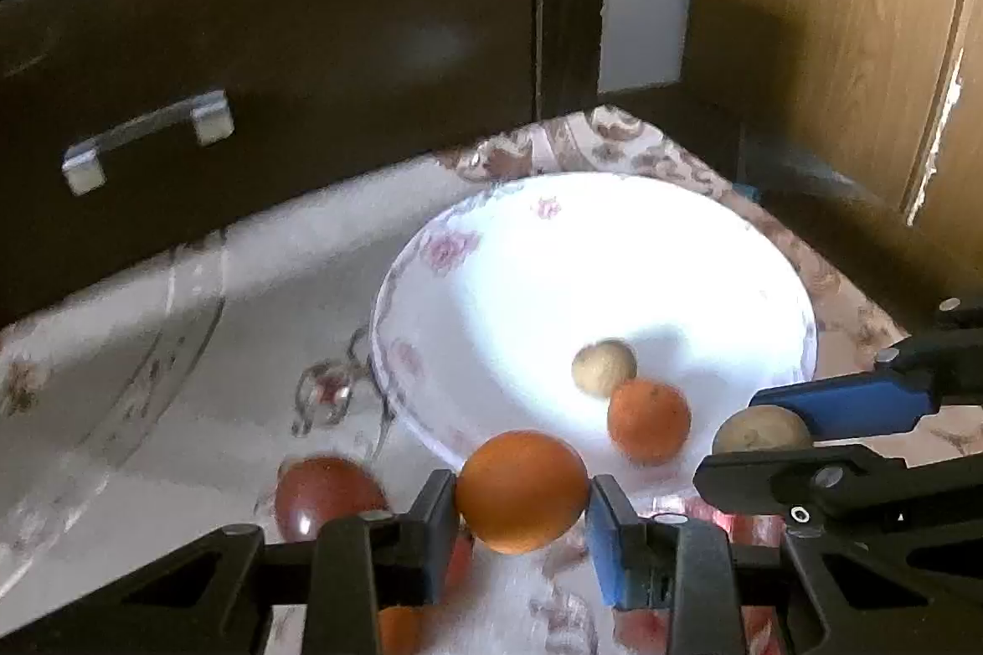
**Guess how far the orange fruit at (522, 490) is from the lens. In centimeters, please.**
approximately 13.5 cm

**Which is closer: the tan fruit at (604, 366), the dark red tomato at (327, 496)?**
the dark red tomato

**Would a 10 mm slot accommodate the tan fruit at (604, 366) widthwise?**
no

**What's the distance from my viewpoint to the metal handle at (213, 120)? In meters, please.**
approximately 0.252 m

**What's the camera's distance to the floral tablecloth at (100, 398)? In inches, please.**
approximately 9.6 in

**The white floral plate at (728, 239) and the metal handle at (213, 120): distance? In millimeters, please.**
approximately 244 mm

